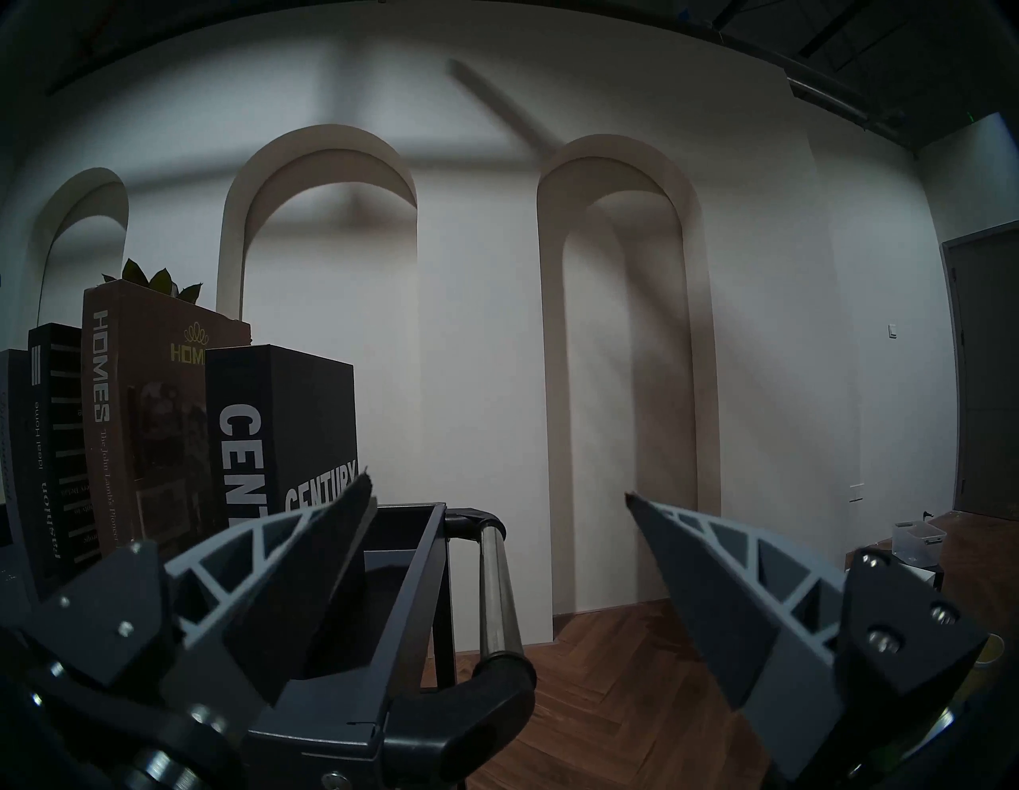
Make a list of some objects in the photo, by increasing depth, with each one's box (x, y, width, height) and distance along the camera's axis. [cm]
- brown book: [81, 280, 170, 278], 22.9 cm
- black book: [206, 345, 153, 181], 23.3 cm
- green plant: [103, 258, 99, 46], 112.3 cm

